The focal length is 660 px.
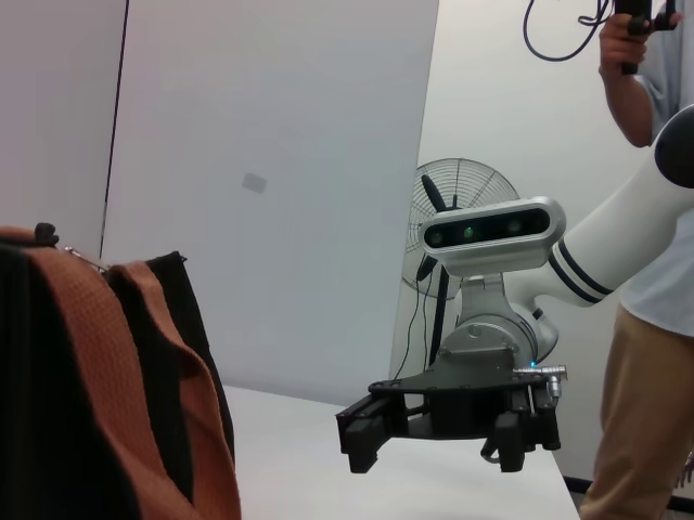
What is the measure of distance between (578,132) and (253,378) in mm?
1884

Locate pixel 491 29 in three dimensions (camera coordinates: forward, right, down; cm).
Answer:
(236.3, 53.9, -82.9)

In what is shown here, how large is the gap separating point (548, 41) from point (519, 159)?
0.405m

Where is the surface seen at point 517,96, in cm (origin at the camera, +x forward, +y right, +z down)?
(236.5, 63.3, -59.2)

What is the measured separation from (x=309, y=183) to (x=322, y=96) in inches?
4.19

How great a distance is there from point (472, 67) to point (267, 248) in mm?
1780

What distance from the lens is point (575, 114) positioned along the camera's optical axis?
2.357m

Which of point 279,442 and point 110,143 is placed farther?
point 110,143

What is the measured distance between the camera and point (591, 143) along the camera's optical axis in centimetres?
235.8

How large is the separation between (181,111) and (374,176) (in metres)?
0.262

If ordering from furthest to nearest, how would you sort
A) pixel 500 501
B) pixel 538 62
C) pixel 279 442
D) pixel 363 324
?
pixel 538 62 > pixel 363 324 > pixel 279 442 > pixel 500 501

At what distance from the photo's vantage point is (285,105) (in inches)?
32.23

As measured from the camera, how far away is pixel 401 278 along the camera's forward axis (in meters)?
0.811

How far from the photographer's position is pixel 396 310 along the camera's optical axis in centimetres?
81.7

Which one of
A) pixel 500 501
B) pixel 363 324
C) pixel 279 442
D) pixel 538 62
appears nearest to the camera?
pixel 500 501

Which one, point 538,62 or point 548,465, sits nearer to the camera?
point 548,465

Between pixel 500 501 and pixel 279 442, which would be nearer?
pixel 500 501

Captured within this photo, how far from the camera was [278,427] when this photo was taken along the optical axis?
71.5cm

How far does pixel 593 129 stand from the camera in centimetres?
235.6

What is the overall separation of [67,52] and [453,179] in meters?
1.842

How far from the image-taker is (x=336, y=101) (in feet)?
2.646

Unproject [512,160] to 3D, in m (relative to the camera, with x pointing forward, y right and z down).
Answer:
(2.385, 0.620, -0.368)

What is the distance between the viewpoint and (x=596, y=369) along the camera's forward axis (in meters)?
2.455
